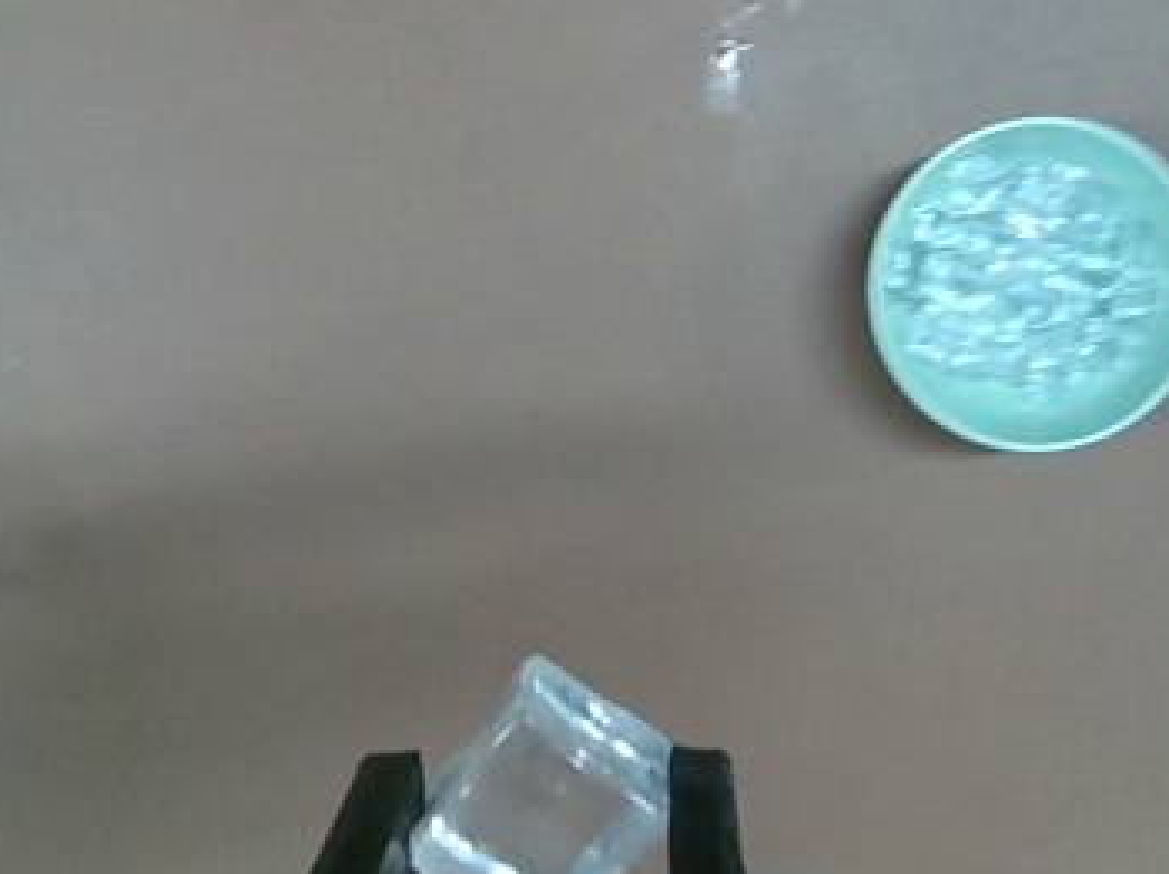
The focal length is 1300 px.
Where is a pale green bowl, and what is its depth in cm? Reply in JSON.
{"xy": [979, 410], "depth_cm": 54.6}
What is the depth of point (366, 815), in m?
0.14
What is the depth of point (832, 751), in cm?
59.8
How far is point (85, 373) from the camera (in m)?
0.60
